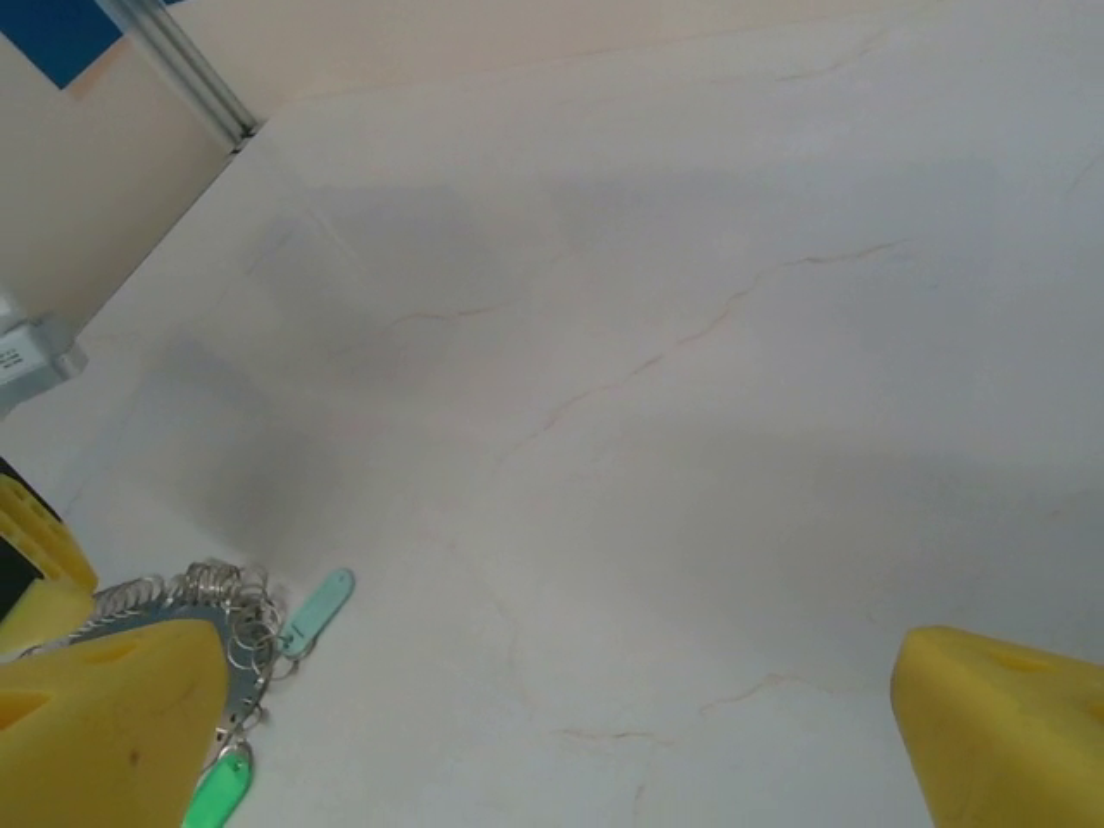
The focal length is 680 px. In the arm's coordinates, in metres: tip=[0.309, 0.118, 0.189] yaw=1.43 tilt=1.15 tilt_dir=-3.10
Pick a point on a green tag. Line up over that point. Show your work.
Green tag: pixel (316, 613)
Where the gripper would land: (751, 816)
Gap right in the picture ≈ -0.200 m
Gap up in the picture ≈ 0.096 m
Picture right, in the arm's axes = (cos(yaw), sin(yaw)) = (cos(1.43), sin(1.43)) = (0.140, 0.990)
Picture up, in the arm's axes = (-sin(yaw), cos(yaw)) = (-0.990, 0.140)
Move = gap right × picture right + gap up × picture up = -0.200 × (0.140, 0.990) + 0.096 × (-0.990, 0.140) = (-0.123, -0.185) m
Target = tip + move = (0.309, 0.118) + (-0.123, -0.185) = (0.186, -0.067) m
Distance to move = √((-0.123)² + (-0.185)²) = 0.222 m
Already lined up (within 0.02 m)? 0.222 ≥ 0.02, so no
